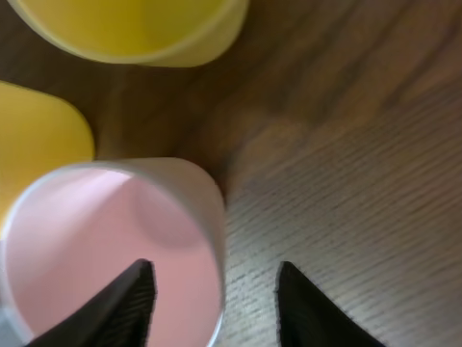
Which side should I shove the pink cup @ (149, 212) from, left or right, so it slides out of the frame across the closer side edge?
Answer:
Right
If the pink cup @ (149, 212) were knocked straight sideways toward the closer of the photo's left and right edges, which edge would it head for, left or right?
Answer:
Left
